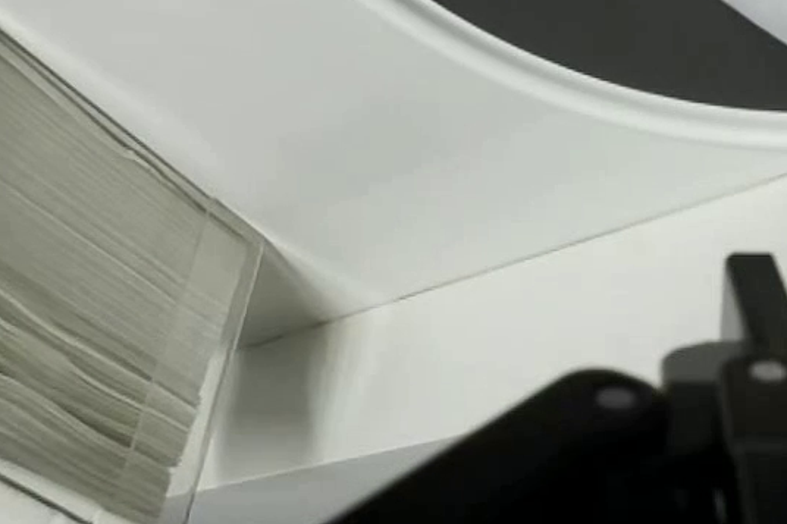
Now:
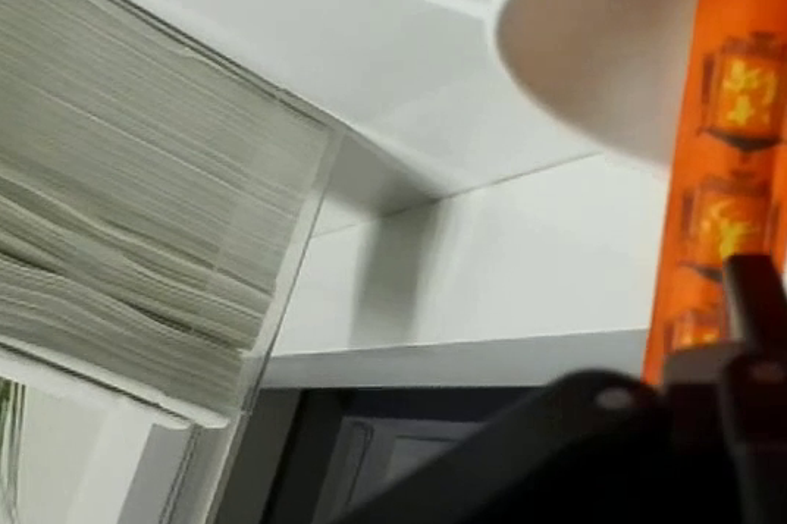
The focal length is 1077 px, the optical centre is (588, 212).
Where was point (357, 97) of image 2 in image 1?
[299, 206]
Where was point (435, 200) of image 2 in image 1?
[322, 323]
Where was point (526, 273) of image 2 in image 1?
[457, 376]
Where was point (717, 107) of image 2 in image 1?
out of view
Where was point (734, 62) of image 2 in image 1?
out of view
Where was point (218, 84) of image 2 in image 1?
[155, 190]
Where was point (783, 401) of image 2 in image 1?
on the gripper
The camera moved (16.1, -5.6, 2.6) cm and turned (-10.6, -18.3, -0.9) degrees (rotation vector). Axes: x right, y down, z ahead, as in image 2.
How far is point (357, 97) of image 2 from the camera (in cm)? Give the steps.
Match in image 1: (299, 206)
Lens distortion: small
With the camera's turn undone = (299, 206) rotated by (10.6, 18.3, 0.9) degrees = (650, 4)
Parallax in x = 650 - 357 = 293 px
Pixels from centre = 650 - 588 = 62 px
Depth = (focal length × move right - pixels from centre × move ahead) / parallax = (1077 × 16.1 - 62 × 2.6) / 293 = (17339.7 - 161.2) / 293 = 17178.5 / 293 = 58.6 cm
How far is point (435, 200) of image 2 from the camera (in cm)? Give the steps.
Match in image 1: (322, 323)
Lens distortion: small
With the camera's turn undone = (322, 323) rotated by (10.6, 18.3, 0.9) degrees = (672, 120)
Parallax in x = 672 - 435 = 237 px
Pixels from centre = 672 - 588 = 84 px
Depth = (focal length × move right - pixels from centre × move ahead) / parallax = (1077 × 16.1 - 84 × 2.6) / 237 = (17339.7 - 218.4) / 237 = 17121.3 / 237 = 72.2 cm
